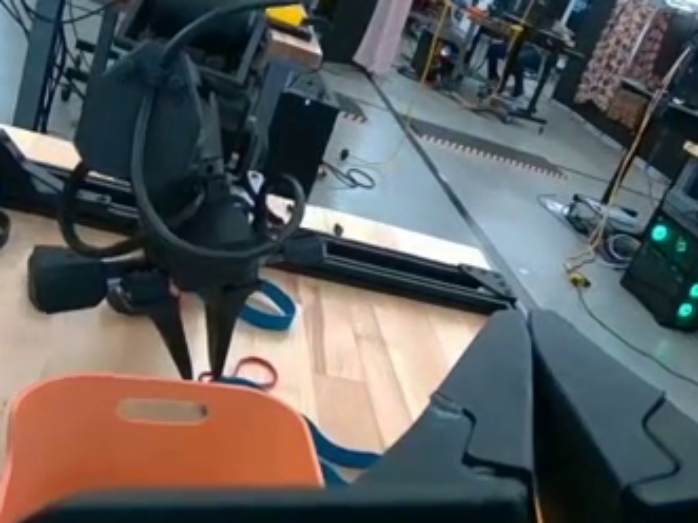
Which one is closer to the lens, the point at 652,270 or the point at 621,180, in this image?
The point at 652,270
Find the depth of the point at 462,228. Use meters.
About 3.48 m
the depth at the point at 543,192, in meters?
About 4.75 m
Which is the far one, the point at 623,264 or the point at 595,119?
The point at 595,119
Please estimate how far the point at 462,228 lies from the point at 543,192. Use meters.
About 1.53 m
1.5 m — is the point at 87,64 closer than that to the camera? Answer yes or no.
No
